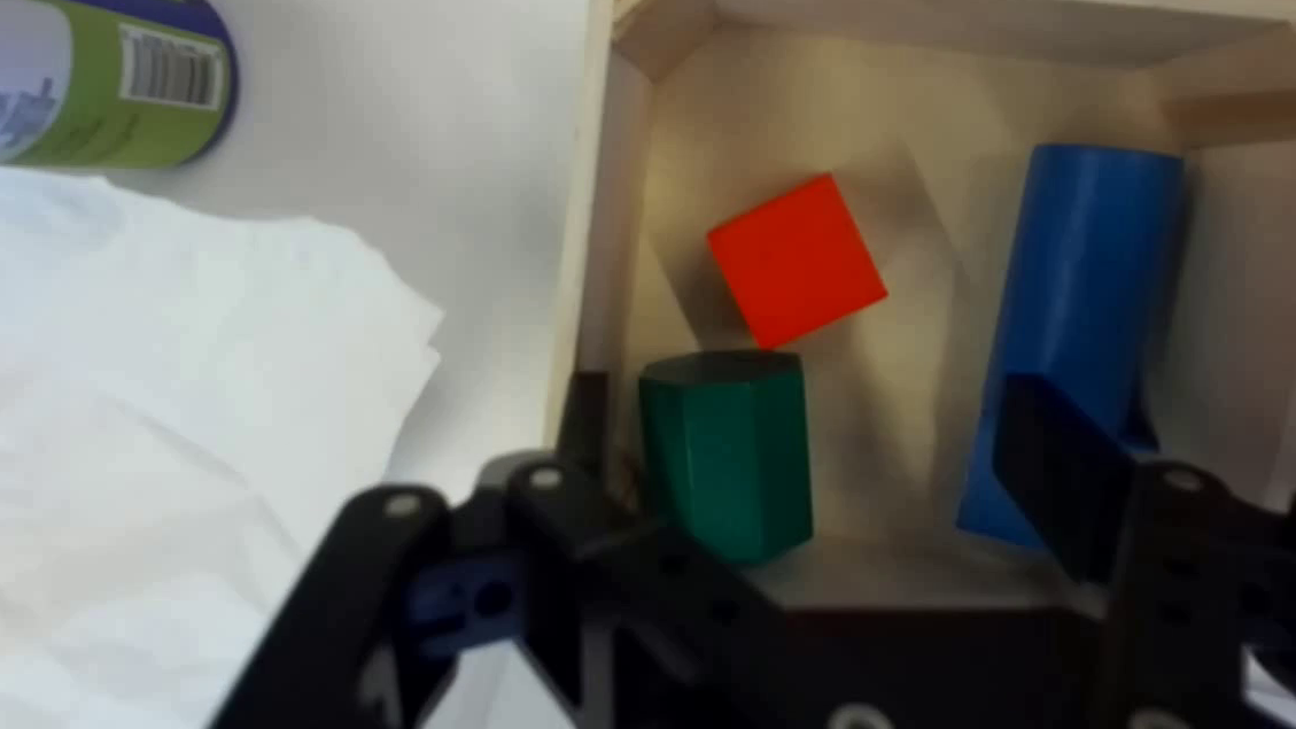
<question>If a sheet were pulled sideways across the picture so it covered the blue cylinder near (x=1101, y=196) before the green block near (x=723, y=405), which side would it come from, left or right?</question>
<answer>right</answer>
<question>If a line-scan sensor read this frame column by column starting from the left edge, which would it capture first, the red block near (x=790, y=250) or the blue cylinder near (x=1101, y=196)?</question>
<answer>the red block</answer>
